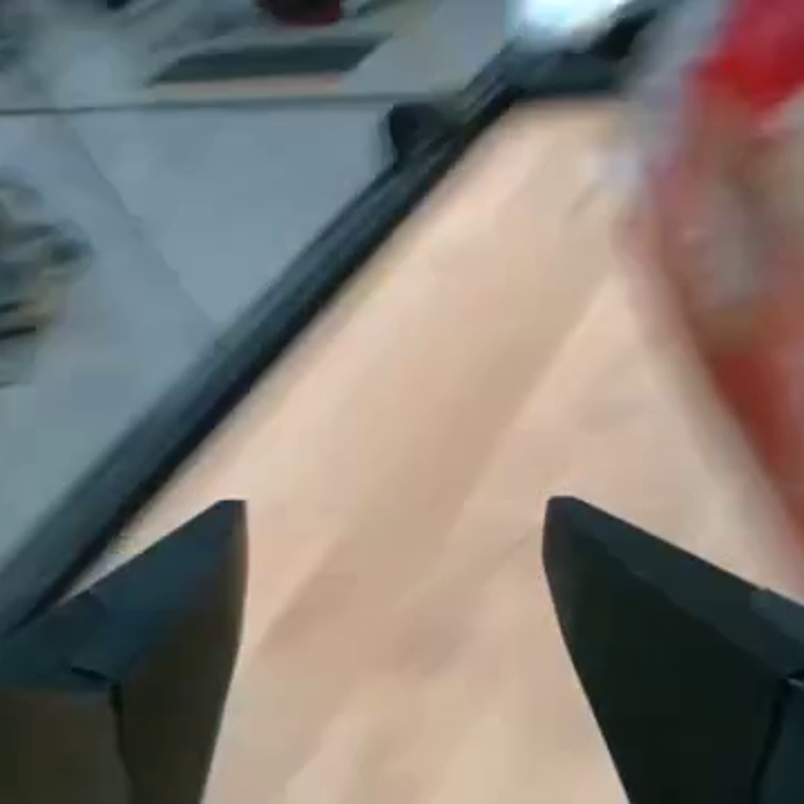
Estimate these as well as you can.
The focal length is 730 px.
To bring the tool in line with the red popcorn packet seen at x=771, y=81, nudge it right.
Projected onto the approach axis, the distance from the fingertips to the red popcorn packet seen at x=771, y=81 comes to 7.6 centimeters.
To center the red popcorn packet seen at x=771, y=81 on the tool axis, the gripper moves 8.7 centimeters to the right and 6.9 centimeters up.
